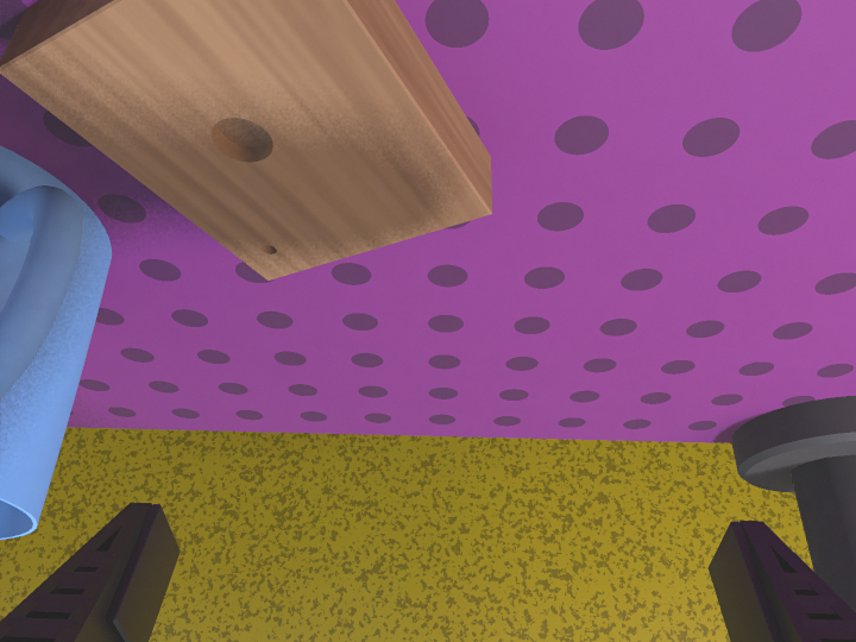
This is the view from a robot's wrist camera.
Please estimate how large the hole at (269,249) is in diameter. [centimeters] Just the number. 0.4
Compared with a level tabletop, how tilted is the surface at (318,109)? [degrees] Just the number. 0
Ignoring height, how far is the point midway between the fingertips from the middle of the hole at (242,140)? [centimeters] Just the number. 4.6
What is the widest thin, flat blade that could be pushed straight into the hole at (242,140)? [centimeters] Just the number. 1.4
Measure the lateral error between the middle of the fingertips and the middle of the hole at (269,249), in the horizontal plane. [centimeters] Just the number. 6.9
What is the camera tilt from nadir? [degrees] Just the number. 60
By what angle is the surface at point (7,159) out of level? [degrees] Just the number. 87
